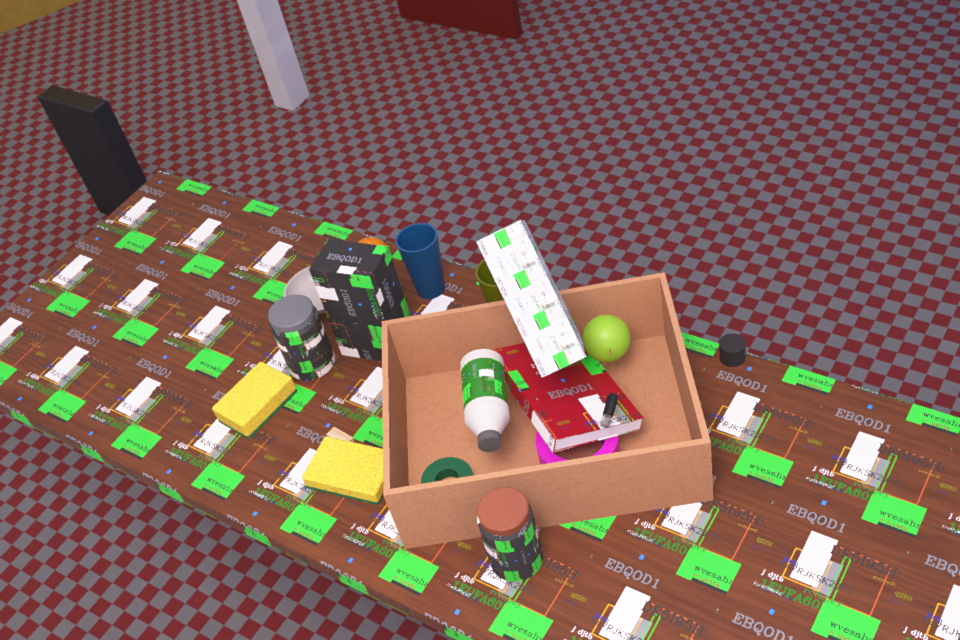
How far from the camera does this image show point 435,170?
3213 mm

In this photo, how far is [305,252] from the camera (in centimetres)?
190.5

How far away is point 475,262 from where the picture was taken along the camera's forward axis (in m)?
2.91

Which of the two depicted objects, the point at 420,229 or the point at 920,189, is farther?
the point at 920,189

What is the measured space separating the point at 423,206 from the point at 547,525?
5.846ft

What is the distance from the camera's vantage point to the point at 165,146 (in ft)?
11.61

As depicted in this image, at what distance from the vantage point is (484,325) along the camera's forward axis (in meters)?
1.59

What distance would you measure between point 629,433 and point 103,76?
3.00 meters

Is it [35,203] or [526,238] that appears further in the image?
[35,203]

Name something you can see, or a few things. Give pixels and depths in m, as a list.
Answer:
- box (358, 294): 1.594 m

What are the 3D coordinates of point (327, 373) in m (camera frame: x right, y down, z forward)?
(-0.230, 0.081, 1.699)

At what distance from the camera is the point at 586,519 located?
1438 mm

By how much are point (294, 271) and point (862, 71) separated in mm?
2012

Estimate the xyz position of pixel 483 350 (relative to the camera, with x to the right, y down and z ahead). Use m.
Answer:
(0.005, 0.040, 1.487)

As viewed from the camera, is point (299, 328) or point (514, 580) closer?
point (514, 580)

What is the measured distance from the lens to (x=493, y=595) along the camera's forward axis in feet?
4.55

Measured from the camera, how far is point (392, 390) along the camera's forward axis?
1523mm

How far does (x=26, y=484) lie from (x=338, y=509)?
1437 millimetres
